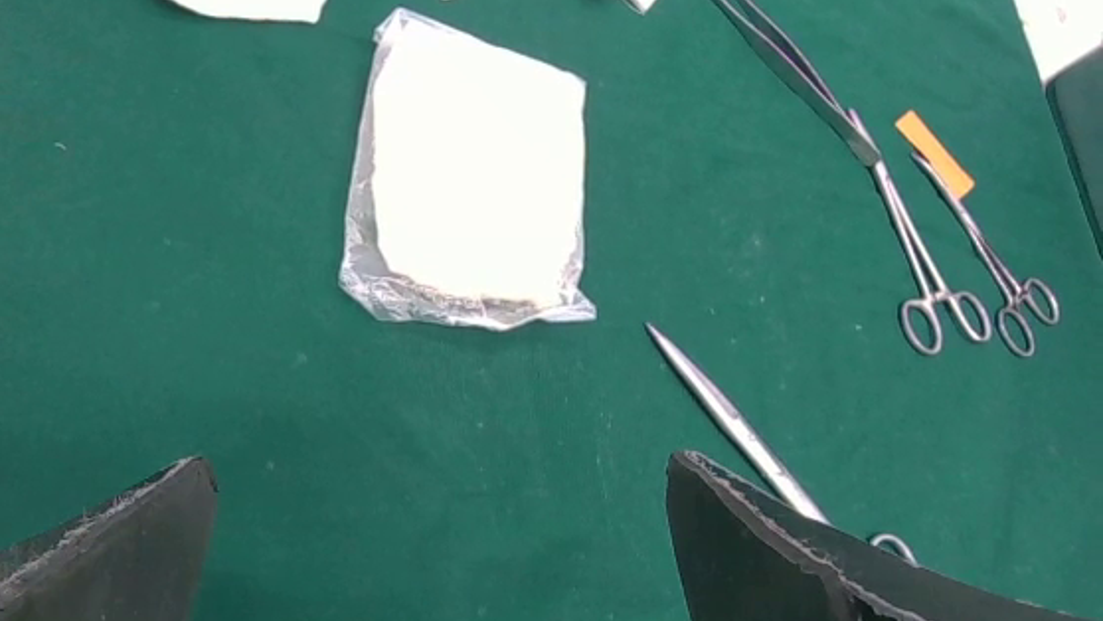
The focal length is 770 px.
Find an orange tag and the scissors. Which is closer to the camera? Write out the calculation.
Orange tag: pixel (912, 125), depth ≈ 44.3 cm
Scissors: pixel (710, 396), depth ≈ 30.3 cm
Compare the depths: 30.3 < 44.3
Closer to the camera: scissors
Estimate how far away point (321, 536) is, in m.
0.223
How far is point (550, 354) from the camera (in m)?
0.279
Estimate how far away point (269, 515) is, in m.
0.219
